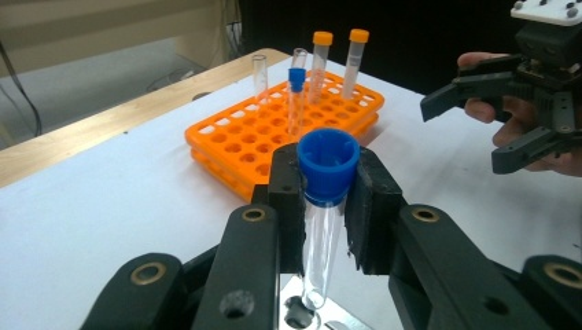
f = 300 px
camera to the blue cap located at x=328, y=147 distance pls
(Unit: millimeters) The camera is separated from the blue cap located at x=328, y=147 by 101 millimetres.
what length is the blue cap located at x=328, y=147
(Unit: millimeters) Physically, the blue cap located at x=328, y=147 is about 24 millimetres in length.
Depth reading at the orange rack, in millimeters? The depth of the orange rack is 312 millimetres.
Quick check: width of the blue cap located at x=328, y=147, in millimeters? A grasp on the blue cap located at x=328, y=147 requires a jaw opening of about 17 millimetres.
